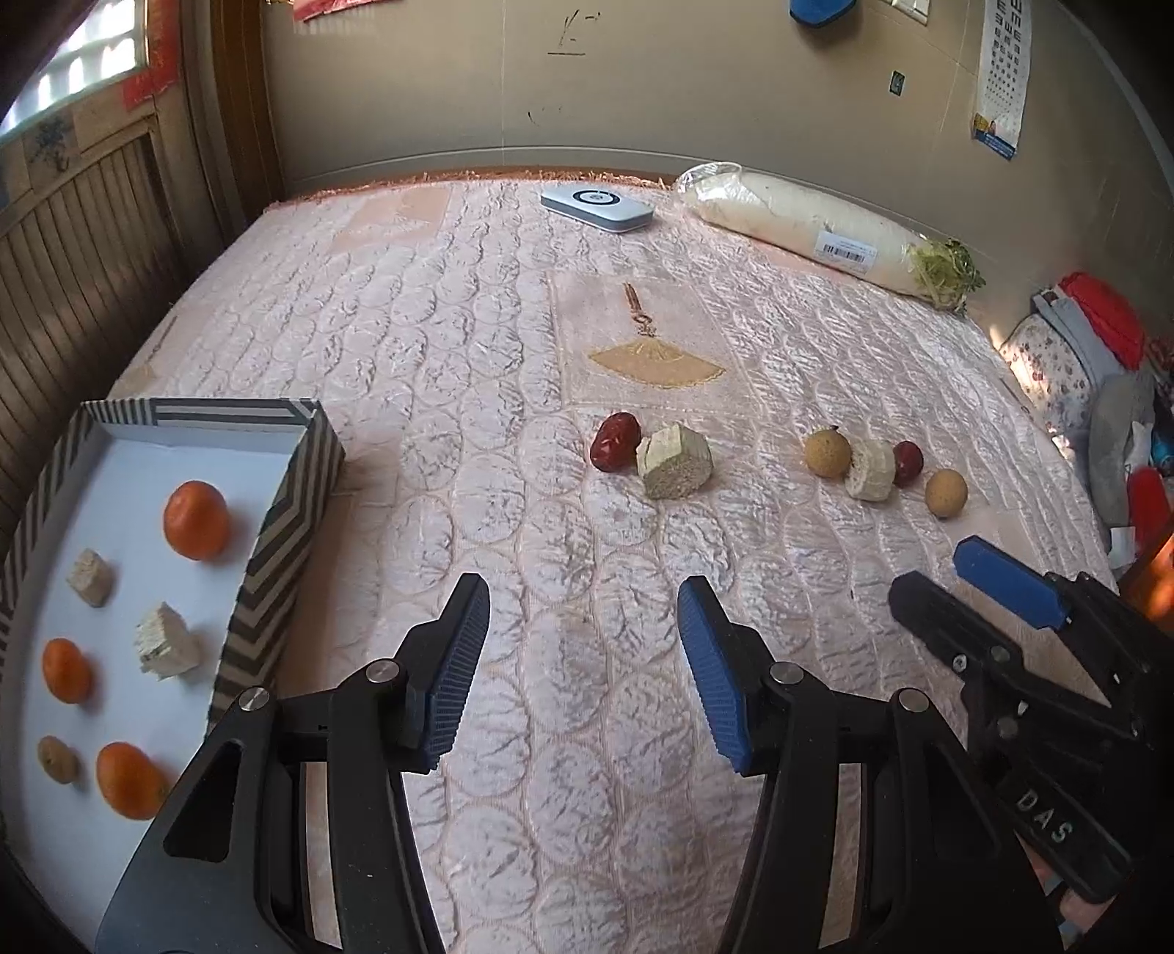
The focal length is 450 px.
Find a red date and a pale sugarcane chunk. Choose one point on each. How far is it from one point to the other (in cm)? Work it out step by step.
Red date: at (613, 448), depth ≈ 18.7 cm
Pale sugarcane chunk: at (674, 461), depth ≈ 17.3 cm
Offset across the image ≈ 2.4 cm
Depth offset = 18.7 - 17.3 = 1.4 cm
Straight-line distance = √(offset across the image² + depth offset²) = √(2.4² + 1.4²) = 2.8 cm
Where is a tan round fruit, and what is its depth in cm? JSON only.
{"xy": [947, 492], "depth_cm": 18.2}
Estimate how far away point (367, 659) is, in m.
0.139
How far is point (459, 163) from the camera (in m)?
0.552
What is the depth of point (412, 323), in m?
0.249
